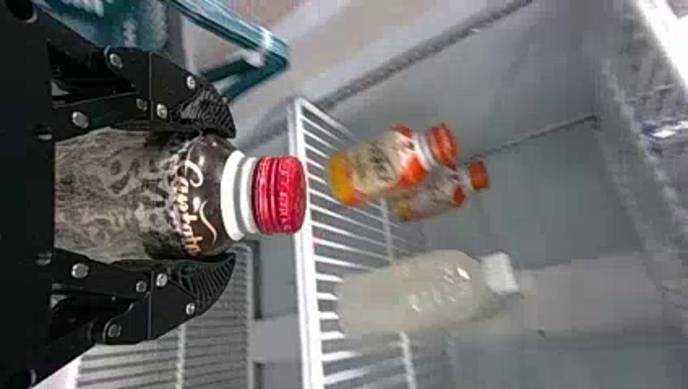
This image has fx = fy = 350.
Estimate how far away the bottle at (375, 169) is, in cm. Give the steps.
Real span ≈ 13.0 cm
Endpoints: (332, 190), (451, 134)
Apparent span = sqrt((451 - 332)^2 + (190 - 134)^2) = 132 px
Distance = focal length * real span / apparent span = 350 * 13.0 / 132 = 34.5 cm
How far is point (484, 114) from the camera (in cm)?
47.5
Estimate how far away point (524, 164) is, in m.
0.550
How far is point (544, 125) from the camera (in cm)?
51.8
